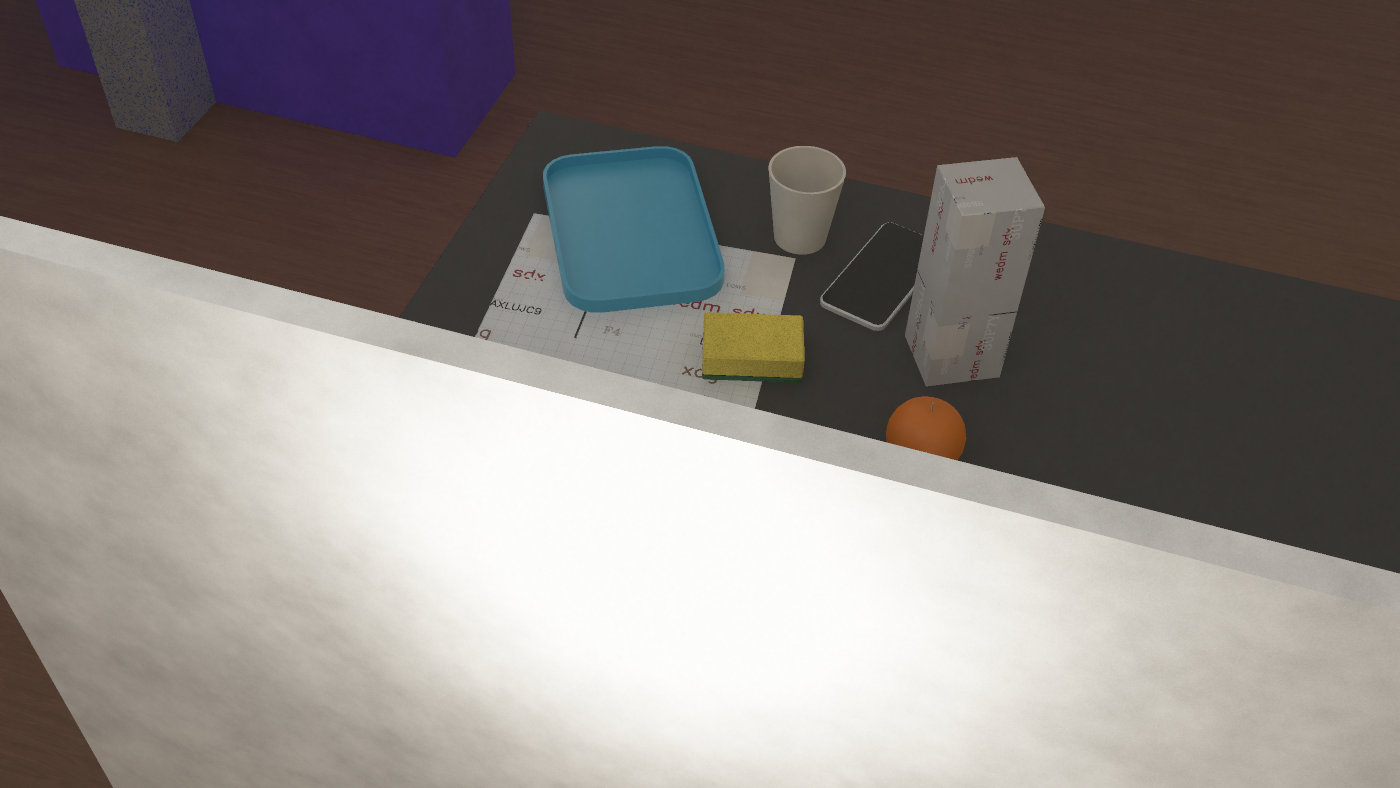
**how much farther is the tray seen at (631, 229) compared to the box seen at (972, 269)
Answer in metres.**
0.25 m

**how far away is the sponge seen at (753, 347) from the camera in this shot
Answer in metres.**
1.39 m

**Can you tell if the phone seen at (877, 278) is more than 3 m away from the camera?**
no

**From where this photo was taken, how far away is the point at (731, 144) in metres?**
2.69 m

